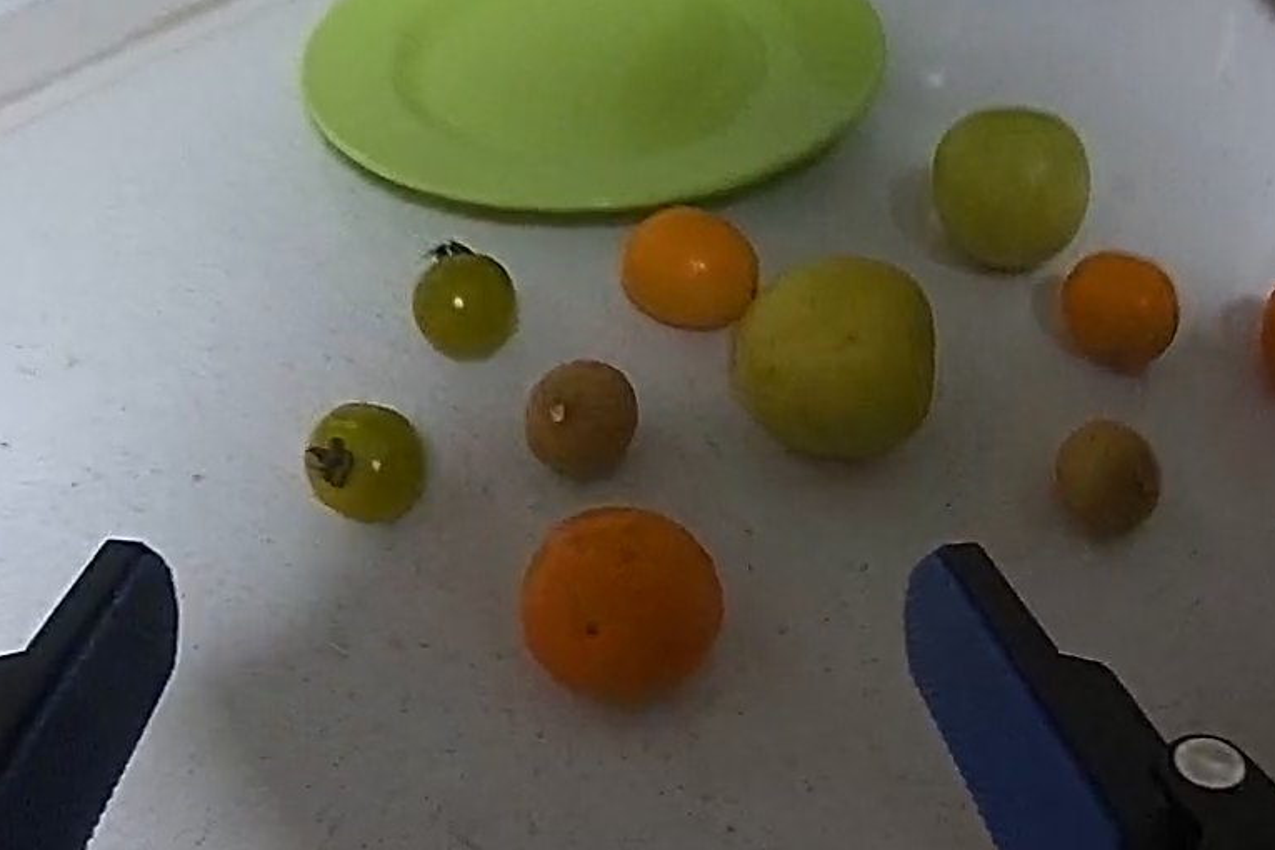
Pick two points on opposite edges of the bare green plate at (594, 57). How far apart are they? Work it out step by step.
Physical span ≈ 21.7 cm
Edge pixels: (297, 63), (885, 63)
Span in the image = 885 − 297 = 588 px
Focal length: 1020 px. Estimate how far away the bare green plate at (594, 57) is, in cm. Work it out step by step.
Distance from the camera = focal length × physical span / span in the image = 1020 × 21.7 / 588 = 37.6 cm
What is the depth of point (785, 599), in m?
0.218
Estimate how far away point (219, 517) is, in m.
0.248
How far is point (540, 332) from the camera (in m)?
0.289
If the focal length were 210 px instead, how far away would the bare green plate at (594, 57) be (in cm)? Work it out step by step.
Distance from the camera = focal length × physical span / span in the image = 210 × 21.7 / 588 = 7.8 cm
